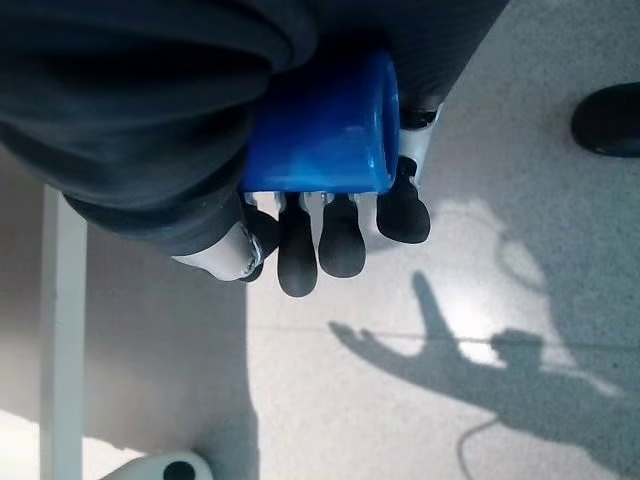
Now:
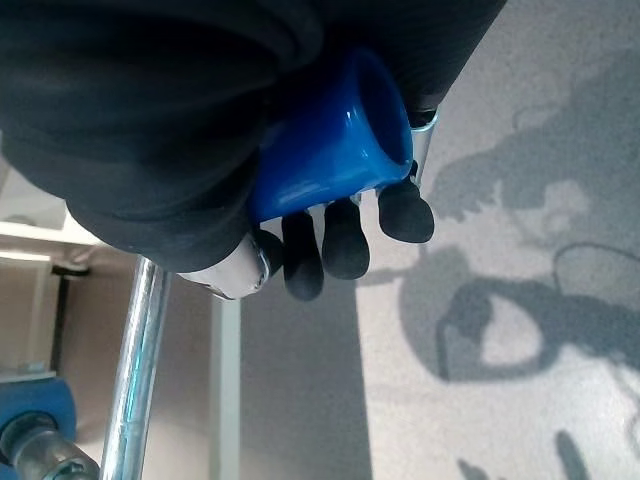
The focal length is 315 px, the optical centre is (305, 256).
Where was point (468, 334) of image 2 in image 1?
hidden
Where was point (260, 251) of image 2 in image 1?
on the gripper
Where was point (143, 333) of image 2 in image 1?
moved
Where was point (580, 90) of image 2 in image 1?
out of view
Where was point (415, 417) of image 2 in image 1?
hidden
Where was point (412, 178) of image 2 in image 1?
on the gripper
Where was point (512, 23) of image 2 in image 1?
out of view
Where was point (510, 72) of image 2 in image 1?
out of view
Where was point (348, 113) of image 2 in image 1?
moved
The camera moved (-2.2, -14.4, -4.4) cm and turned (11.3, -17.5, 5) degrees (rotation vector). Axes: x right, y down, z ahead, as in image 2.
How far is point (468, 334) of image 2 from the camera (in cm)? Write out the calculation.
Same point in image 1: hidden, so can't triangulate
Estimated depth ~ 36.2 cm
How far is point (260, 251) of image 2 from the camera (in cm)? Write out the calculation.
Same point in image 1: it moves with the camera, so can't triangulate
Estimated depth ~ 11.3 cm
